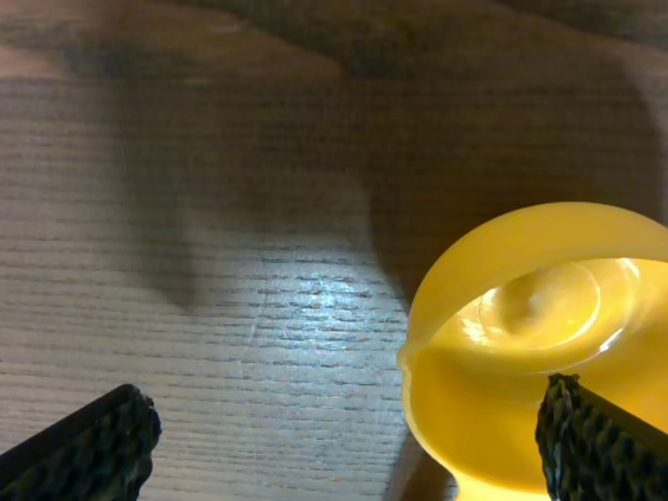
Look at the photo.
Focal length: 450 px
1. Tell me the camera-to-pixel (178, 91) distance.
99 mm
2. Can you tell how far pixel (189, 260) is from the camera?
114 mm
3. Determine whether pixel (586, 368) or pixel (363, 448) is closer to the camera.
Pixel (586, 368)
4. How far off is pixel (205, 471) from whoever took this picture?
140 mm
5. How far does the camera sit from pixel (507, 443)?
104 mm
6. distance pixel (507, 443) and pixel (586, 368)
27 mm
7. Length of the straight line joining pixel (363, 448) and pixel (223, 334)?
54 mm
